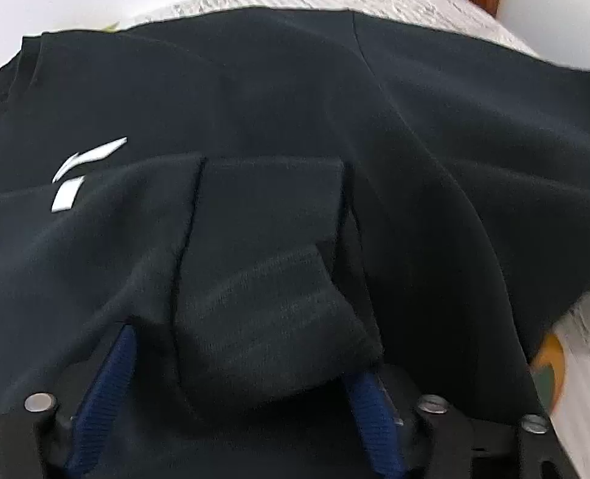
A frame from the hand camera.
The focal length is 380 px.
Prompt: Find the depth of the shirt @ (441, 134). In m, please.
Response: 0.134 m

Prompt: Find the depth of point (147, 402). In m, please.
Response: 0.104 m

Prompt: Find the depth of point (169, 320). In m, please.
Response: 0.110 m

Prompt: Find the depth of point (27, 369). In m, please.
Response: 0.107 m

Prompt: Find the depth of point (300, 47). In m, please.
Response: 0.173 m

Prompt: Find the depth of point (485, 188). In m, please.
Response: 0.116 m

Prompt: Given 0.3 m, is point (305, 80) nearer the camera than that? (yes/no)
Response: yes

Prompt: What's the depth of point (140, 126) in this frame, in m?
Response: 0.167 m

